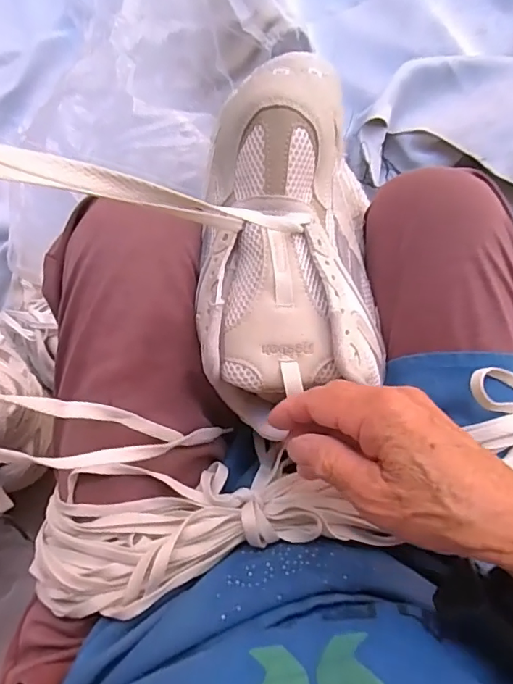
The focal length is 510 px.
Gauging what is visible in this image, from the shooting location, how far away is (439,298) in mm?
327

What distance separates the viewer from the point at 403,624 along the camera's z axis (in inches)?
9.96

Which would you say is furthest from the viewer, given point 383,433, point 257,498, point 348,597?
point 257,498

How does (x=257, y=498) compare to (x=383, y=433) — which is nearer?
(x=383, y=433)

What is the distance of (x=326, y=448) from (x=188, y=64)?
1.905 ft

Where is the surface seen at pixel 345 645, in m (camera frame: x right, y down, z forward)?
(0.044, 0.148, 0.247)

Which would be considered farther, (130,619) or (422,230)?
(422,230)

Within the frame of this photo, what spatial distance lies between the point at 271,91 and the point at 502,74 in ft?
2.143

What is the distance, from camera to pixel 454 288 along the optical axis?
326mm

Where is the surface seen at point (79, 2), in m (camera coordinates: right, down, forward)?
(-0.253, -0.484, 0.725)

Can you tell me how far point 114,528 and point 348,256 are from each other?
0.236m

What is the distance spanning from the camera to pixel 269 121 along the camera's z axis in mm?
299

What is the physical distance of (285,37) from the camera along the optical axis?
0.657 metres

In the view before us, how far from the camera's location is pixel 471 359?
32.0 cm

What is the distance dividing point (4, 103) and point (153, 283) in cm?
70.1

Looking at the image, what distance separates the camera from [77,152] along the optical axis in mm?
562

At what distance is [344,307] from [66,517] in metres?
0.228

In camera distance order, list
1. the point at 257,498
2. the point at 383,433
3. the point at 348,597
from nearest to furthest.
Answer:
1. the point at 383,433
2. the point at 348,597
3. the point at 257,498

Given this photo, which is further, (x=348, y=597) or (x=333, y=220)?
(x=333, y=220)

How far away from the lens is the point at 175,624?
29.3cm

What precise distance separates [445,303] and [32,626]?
0.371 meters

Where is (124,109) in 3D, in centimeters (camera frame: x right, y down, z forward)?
(-14.1, -25.0, 54.5)

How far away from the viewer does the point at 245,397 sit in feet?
1.121
